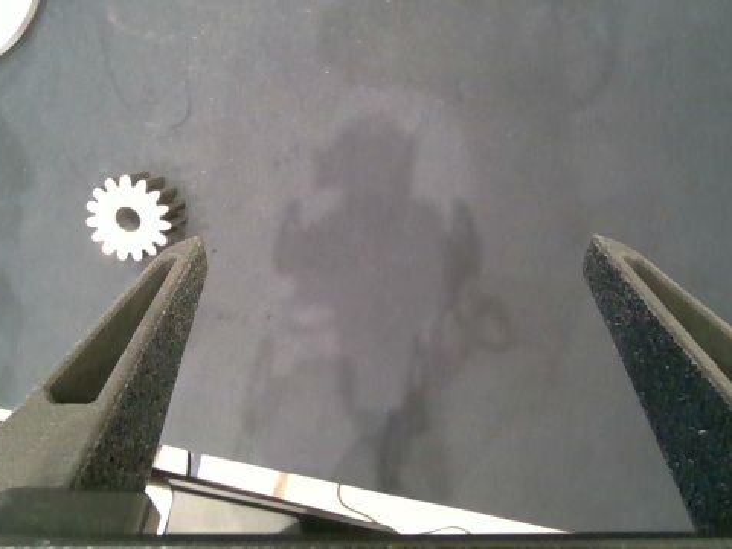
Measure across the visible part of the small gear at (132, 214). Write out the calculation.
Actual size ≈ 5.1 cm
Edges: (101, 241), (164, 187)
Apparent size = √((164 − 101)² + (241 − 187)²) = 83 px
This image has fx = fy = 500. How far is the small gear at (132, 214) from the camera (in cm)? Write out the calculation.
Distance = focal length × actual size / apparent size = 500 × 5.1 / 83 = 30.7 cm
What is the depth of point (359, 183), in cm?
31.5
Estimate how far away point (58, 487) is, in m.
0.064
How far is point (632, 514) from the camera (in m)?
0.378
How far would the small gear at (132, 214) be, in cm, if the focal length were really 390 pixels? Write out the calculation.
Distance = focal length × actual size / apparent size = 390 × 5.1 / 83 = 24.0 cm
